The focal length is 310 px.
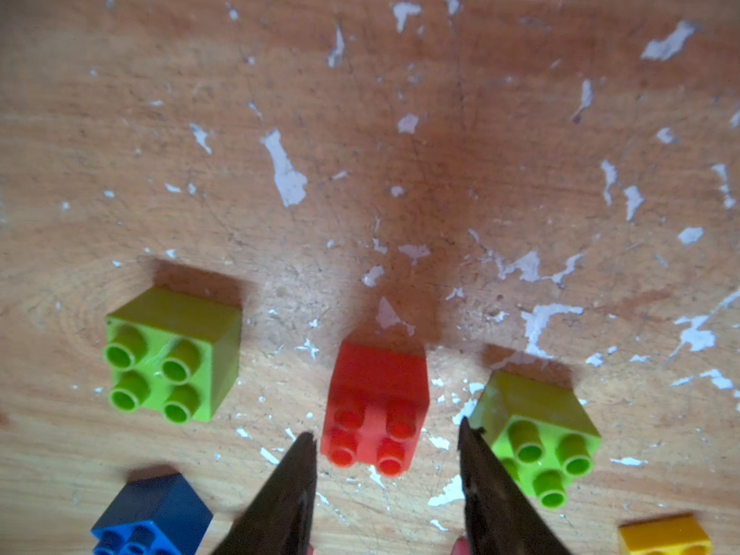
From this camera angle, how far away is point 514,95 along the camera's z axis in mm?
78

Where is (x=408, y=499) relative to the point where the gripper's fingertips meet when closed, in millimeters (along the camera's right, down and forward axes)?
(11, 46, 47)

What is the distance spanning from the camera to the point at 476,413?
116mm

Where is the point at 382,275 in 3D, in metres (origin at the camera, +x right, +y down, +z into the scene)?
(0.004, -0.001, 0.101)

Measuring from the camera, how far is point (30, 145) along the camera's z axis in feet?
0.32

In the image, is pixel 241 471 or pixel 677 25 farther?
pixel 241 471

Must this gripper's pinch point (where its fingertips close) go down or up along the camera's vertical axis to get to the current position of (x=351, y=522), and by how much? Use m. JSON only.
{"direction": "down", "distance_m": 0.062}

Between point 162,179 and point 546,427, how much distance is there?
13.8 centimetres

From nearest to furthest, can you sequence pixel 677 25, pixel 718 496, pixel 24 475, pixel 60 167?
pixel 677 25 < pixel 60 167 < pixel 718 496 < pixel 24 475

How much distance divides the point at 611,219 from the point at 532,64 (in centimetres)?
4.7

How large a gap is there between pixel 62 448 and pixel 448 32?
21.9 cm

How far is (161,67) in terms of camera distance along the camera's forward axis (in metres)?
0.09

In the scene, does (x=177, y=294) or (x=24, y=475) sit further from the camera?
(x=24, y=475)

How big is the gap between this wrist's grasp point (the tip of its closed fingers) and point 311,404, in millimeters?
42

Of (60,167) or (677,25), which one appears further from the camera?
(60,167)

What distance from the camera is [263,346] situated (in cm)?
11.8

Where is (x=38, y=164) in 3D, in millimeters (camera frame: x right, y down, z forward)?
(-100, -32, 100)

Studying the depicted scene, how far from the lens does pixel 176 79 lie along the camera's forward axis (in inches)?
3.38

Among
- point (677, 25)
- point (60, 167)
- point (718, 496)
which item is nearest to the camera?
point (677, 25)

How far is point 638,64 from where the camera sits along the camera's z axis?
2.83 inches

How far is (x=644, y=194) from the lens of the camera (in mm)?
83

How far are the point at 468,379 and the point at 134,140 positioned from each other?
0.13 m

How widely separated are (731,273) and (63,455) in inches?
10.71

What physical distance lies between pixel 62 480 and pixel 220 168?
0.571 feet

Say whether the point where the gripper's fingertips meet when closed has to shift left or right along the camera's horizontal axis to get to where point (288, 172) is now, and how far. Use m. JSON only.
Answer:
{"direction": "left", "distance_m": 0.030}

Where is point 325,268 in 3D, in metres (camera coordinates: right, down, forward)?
(-0.014, -0.003, 0.103)

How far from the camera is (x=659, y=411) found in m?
0.11
